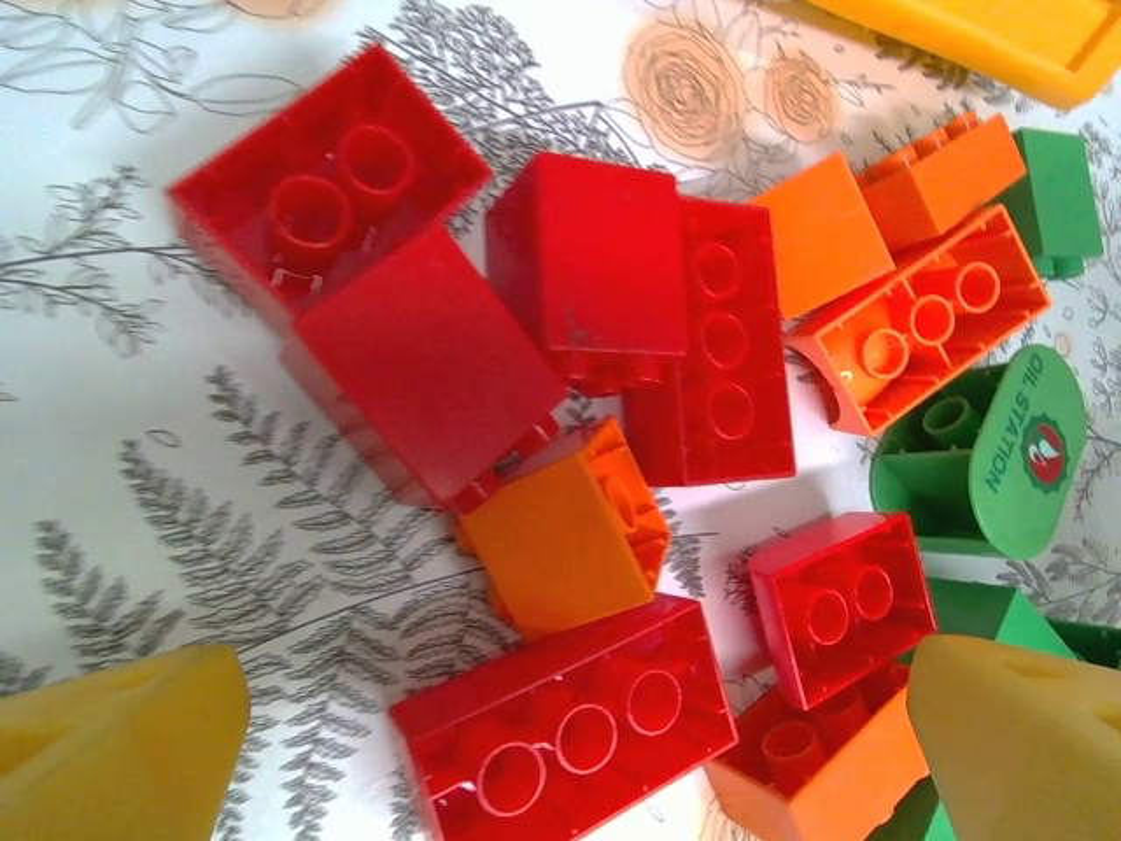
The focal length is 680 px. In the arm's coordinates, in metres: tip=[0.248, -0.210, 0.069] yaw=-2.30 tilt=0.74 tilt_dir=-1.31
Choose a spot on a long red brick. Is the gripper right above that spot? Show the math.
Long red brick: pixel (570, 734)
Going straight down, the gripper lands at: (458, 622)
Offset right in the image: about 0.017 m
Offset up in the image: about -0.020 m
Image right, in the arm's axes = (cos(yaw), sin(yaw)) = (cos(-2.30), sin(-2.30)) = (-0.666, -0.746)
Image up, in the arm's axes = (-sin(yaw), cos(yaw)) = (0.746, -0.666)
Move = offset right * image right + offset up * image up = 0.017 * (-0.666, -0.746) + (-0.020) * (0.746, -0.666) = (-0.026, 0.001) m
Goal = tip + move = (0.248, -0.210) + (-0.026, 0.001) = (0.222, -0.209) m
Distance to move = sqrt((-0.026)^2 + 0.001^2) = 0.026 m
Lined up (within 0.02 m)? 0.026 >= 0.02, so no
